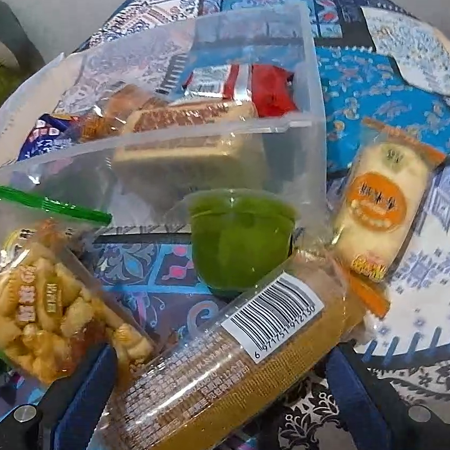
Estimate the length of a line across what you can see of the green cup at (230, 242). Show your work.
True span ≈ 4.5 cm
Edge pixels: (192, 246), (292, 236)
Span in the image = √((292 - 192)² + (246 - 236)²) = 100 px
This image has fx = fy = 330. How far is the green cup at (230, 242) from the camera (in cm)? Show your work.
Depth = focal length × true span / span in the image = 330 × 4.5 / 100 = 14.8 cm
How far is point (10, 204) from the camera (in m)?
0.166
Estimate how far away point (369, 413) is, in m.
0.074
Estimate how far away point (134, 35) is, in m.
0.215
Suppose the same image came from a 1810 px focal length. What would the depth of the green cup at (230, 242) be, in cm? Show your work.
Depth = focal length × true span / span in the image = 1810 × 4.5 / 100 = 81.5 cm
